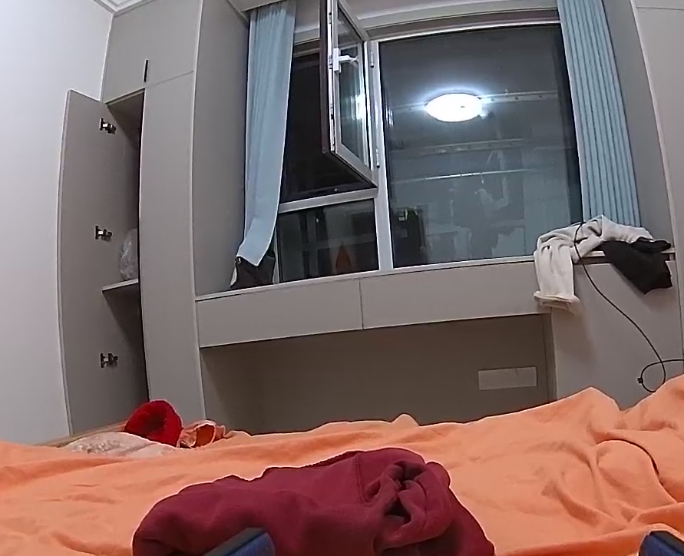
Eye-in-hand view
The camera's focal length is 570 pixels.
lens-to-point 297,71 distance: 3.03 meters.
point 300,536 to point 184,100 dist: 2.43 meters.
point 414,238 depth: 2.96 meters.
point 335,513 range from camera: 0.31 meters.
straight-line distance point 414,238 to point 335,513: 2.69 meters.
